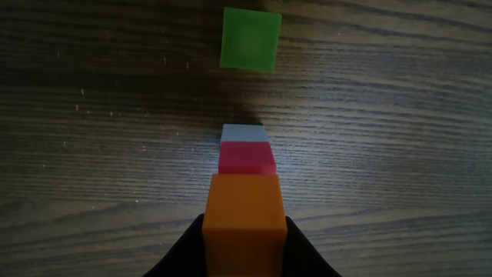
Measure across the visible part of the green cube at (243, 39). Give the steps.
Real span ≈ 2.5 cm
Edges: (222, 37), (276, 43)
Span in pixels = sqrt((276 - 222)^2 + (43 - 37)^2) = 54 px
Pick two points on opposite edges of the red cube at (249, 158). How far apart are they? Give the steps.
Real span ≈ 2.5 cm
Edges: (219, 158), (274, 158)
Span in pixels = 274 - 219 = 55 px
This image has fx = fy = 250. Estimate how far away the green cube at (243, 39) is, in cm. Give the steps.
Distance = focal length * real span / span in pixels = 250 * 2.5 / 54 = 11.6 cm
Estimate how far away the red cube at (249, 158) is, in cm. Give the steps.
Distance = focal length * real span / span in pixels = 250 * 2.5 / 55 = 11.4 cm
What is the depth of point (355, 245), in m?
0.193
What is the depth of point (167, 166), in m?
0.165
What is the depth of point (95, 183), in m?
0.169
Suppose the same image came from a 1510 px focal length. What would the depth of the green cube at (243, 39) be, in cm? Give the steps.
Distance = focal length * real span / span in pixels = 1510 * 2.5 / 54 = 69.9 cm
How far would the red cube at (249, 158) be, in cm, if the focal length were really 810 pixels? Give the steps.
Distance = focal length * real span / span in pixels = 810 * 2.5 / 55 = 36.8 cm
